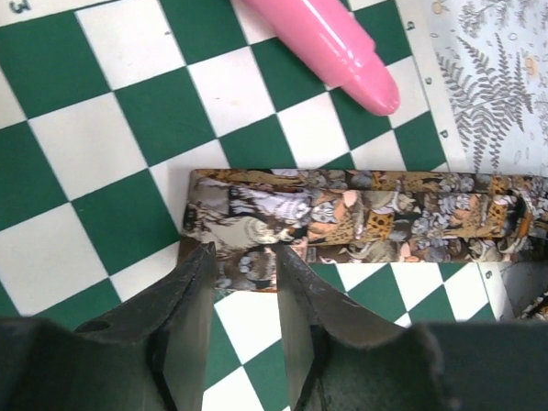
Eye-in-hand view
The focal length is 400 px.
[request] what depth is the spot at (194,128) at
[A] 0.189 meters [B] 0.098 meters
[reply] A
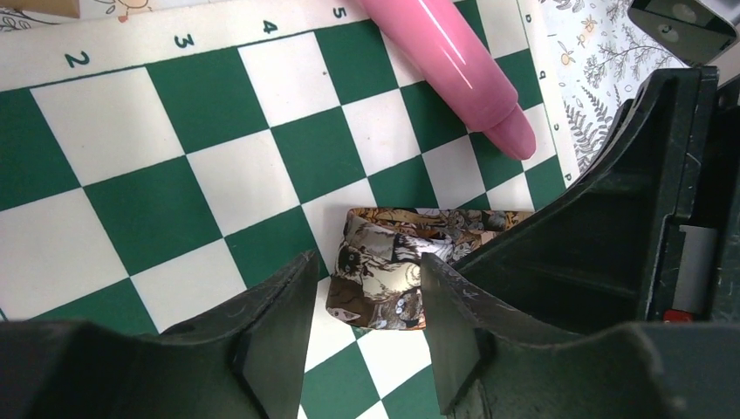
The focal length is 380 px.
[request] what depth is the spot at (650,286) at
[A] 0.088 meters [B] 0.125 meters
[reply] B
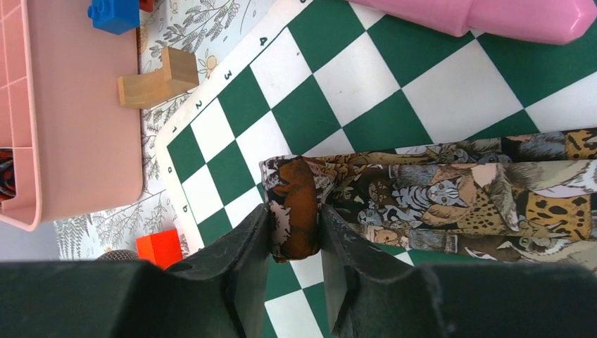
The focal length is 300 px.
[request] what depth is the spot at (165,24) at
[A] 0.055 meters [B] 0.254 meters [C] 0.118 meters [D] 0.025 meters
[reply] B
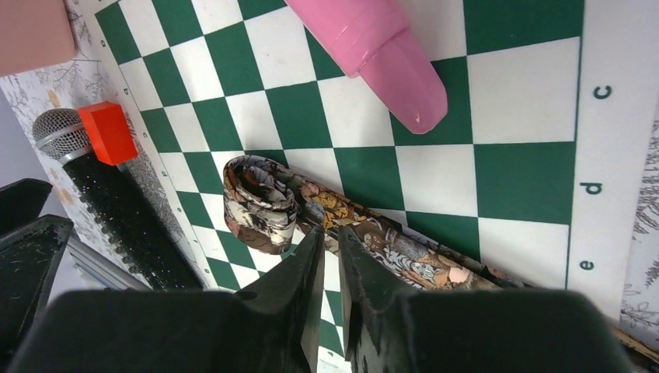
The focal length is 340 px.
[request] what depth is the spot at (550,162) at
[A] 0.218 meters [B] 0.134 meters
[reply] B
